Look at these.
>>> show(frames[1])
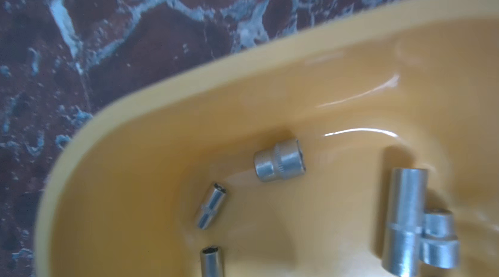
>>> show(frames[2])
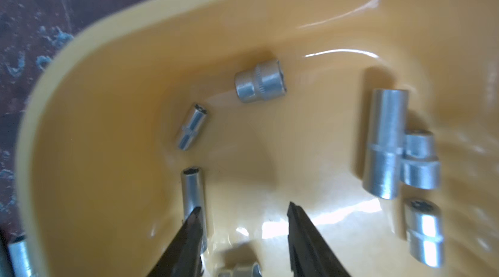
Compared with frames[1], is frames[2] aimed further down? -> yes
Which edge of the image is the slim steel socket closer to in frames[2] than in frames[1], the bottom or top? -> top
